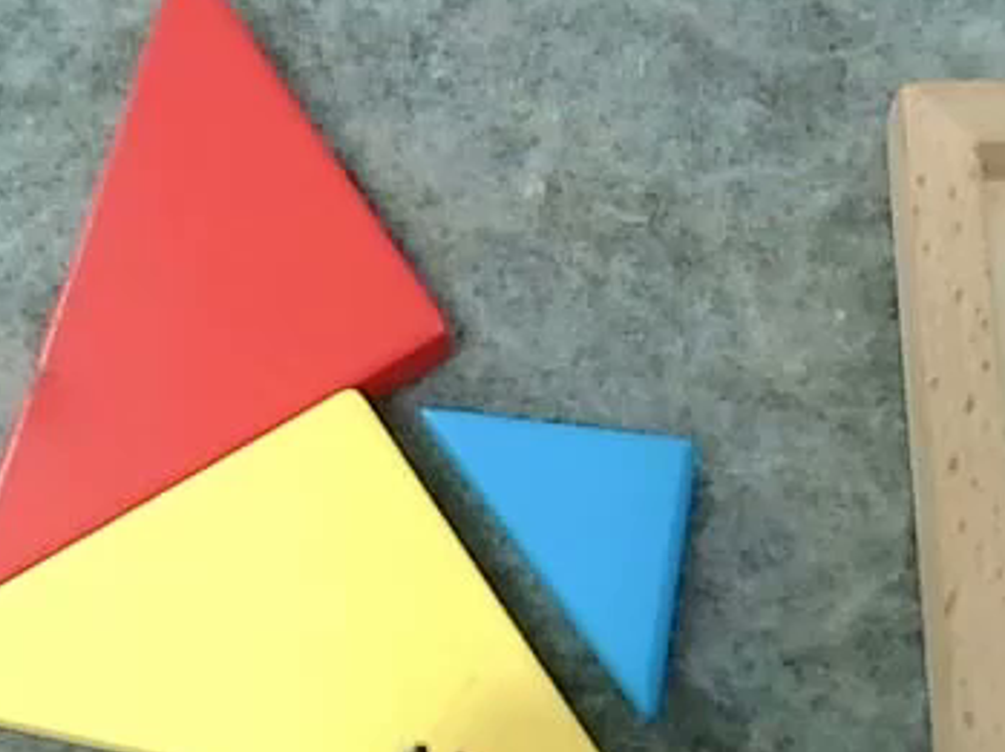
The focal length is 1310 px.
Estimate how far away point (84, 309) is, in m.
0.15
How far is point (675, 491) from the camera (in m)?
0.15
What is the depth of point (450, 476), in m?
0.15
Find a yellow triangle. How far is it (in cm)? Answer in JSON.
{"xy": [246, 618], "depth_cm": 14.4}
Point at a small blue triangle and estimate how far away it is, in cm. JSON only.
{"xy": [591, 511], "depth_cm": 14.6}
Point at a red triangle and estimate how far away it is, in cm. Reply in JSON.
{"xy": [205, 272], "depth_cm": 15.5}
